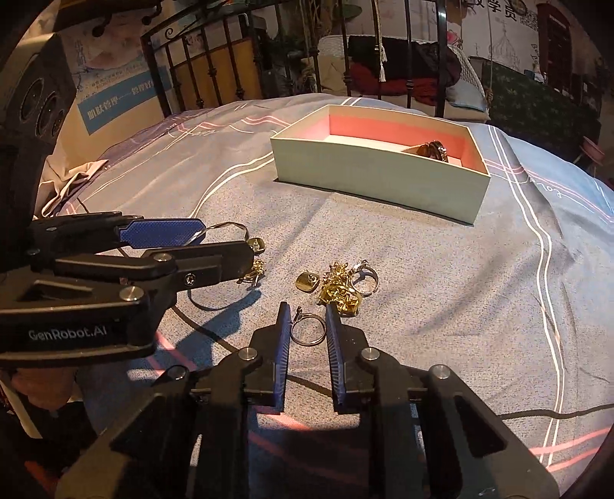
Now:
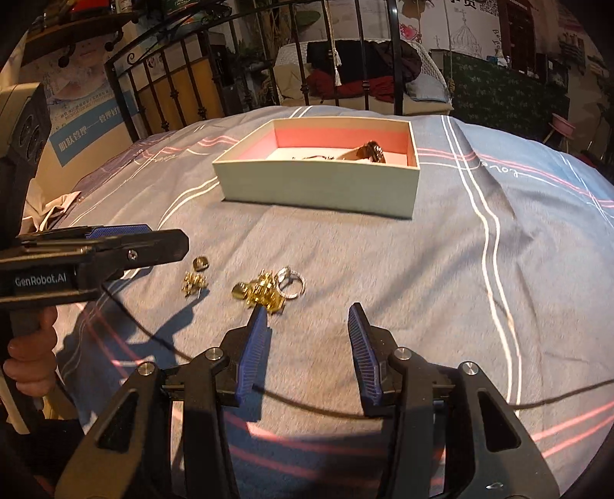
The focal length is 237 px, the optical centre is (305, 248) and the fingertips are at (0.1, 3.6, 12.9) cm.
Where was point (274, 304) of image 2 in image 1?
[347, 300]
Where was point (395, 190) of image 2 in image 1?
[462, 193]
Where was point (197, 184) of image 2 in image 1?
[245, 161]
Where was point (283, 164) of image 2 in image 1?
[347, 149]
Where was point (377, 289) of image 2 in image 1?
[451, 292]
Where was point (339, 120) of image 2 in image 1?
[396, 114]
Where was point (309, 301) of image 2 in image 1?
[384, 299]
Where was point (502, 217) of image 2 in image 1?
[552, 235]
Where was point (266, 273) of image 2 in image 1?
[340, 265]
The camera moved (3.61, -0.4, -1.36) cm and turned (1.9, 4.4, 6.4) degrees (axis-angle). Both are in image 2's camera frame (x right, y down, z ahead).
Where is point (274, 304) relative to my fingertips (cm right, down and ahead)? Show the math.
Match in image 1: (347, 300)
Lens distortion: small
Without the rotation = (347, 300) rotated by (-1.9, -4.4, -6.4) degrees = (335, 304)
Disparity in x = 335 - 274 = 61 px
Pixels from centre = 335 - 305 = 30 px
Depth = (focal length * move right - pixels from centre * move ahead) / disparity = (237 * 3.61 - 30 * (-1.36)) / 61 = (855.57 - (-40.8)) / 61 = 896.37 / 61 = 14.7 cm
Right of the camera = (x - centre x) * depth / focal length = (274 - 305) * 14.7 / 237 = -1.9 cm
Down from the camera = (y - centre y) * depth / focal length = (304 - 248) * 14.7 / 237 = 3.5 cm
From the fingertips = (right, down, depth) - fingertips = (-1.9, 3.5, 14.7) - (0.1, 3.6, 12.9) = (-2.0, -0.1, 1.8) cm
Is that point where the fingertips would close? no
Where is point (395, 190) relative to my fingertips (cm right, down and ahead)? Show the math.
Match in image 1: (462, 193)
Lens distortion: too large to triangulate
Depth by eye: about 17.8 cm
Right of the camera: about 7.2 cm
Down from the camera: about -4.7 cm
From the fingertips = (right, down, depth) - fingertips = (7.2, -4.7, 17.8) - (0.1, 3.6, 12.9) = (7.1, -8.3, 4.9) cm
Is that point where the fingertips would close? no
